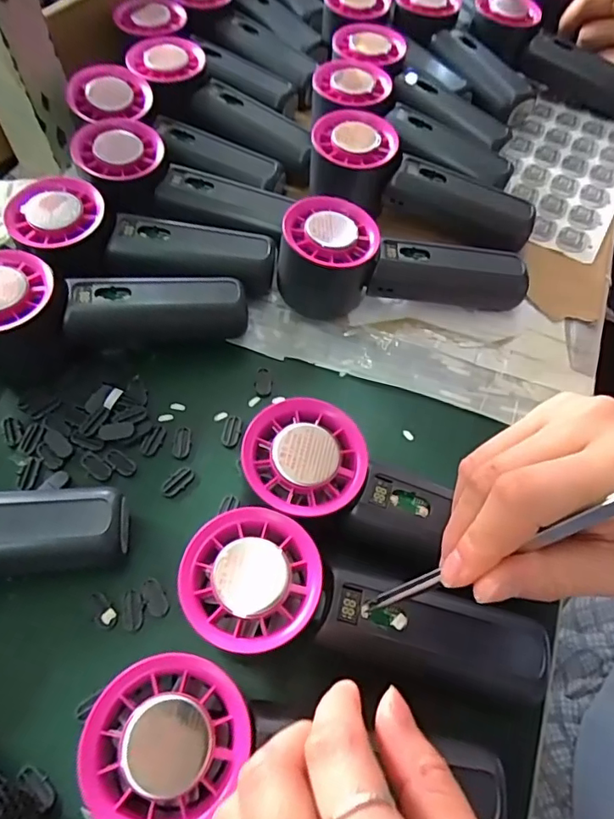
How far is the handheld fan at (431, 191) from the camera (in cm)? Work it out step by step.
Opposite edges: (310, 140), (533, 226)
Real span ≈ 16.6 cm
Span in pixels = √((533 - 310)² + (226 - 140)²) = 239 px
Focal length ≈ 540 px
Depth = focal length × real span / span in pixels = 540 × 16.6 / 239 = 37.5 cm
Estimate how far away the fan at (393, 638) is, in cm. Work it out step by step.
Opposite edges: (179, 569), (550, 641)
Real span ≈ 16.4 cm
Span in pixels = √((550 - 179)² + (641 - 569)²) = 378 px
Depth = focal length × real span / span in pixels = 540 × 16.4 / 378 = 23.4 cm
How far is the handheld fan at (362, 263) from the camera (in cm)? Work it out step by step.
Opposite edges: (275, 263), (523, 263)
Real span ≈ 15.7 cm
Span in pixels = 523 - 275 = 248 px
Depth = focal length × real span / span in pixels = 540 × 15.7 / 248 = 34.2 cm
